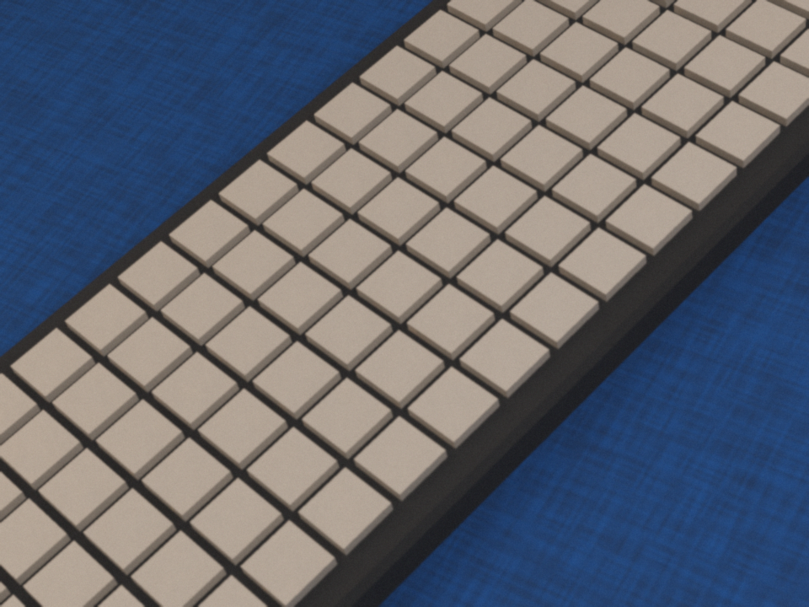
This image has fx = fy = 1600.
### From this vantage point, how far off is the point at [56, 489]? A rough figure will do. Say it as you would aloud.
forty centimetres

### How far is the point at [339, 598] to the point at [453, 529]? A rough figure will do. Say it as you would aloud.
four centimetres

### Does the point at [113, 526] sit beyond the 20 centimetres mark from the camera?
yes

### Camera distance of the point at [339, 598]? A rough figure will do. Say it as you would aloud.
thirty-seven centimetres

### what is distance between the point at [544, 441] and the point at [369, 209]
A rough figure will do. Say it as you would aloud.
eight centimetres

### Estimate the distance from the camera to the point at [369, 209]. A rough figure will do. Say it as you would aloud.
forty-four centimetres

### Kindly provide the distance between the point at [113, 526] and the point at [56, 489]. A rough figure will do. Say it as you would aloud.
two centimetres

